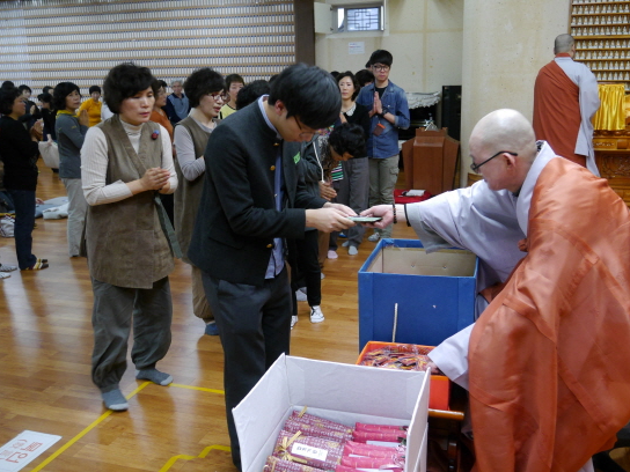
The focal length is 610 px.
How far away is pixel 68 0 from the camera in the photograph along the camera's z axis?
11.4m

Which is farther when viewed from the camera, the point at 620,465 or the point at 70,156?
the point at 70,156

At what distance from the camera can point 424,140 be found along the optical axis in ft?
23.8

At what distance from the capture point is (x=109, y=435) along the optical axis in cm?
269

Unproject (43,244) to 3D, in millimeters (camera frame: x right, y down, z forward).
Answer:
(-2680, 86, 6038)

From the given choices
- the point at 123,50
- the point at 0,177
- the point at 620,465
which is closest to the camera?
the point at 620,465

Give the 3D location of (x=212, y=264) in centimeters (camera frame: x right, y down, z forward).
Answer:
(-34, 9, 202)

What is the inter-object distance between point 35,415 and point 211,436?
34.7 inches

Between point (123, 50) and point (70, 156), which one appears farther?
point (123, 50)

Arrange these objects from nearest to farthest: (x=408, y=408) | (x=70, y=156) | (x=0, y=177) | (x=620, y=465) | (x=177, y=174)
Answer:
(x=408, y=408), (x=620, y=465), (x=177, y=174), (x=70, y=156), (x=0, y=177)

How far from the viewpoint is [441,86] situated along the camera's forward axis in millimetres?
9340

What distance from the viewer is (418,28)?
927 cm

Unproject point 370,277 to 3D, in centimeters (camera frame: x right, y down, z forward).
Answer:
(18, 14, 204)

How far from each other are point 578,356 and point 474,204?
67 centimetres

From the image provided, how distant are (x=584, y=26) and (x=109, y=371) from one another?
642 cm

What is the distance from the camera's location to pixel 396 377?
1596mm

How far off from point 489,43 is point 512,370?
18.8 ft

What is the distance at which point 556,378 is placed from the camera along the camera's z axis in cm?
166

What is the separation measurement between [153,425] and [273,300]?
3.37 feet

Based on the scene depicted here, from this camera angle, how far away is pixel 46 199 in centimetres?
823

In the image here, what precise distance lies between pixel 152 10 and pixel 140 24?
0.34m

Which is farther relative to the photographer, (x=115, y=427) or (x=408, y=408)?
(x=115, y=427)

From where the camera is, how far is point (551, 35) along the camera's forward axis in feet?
21.5
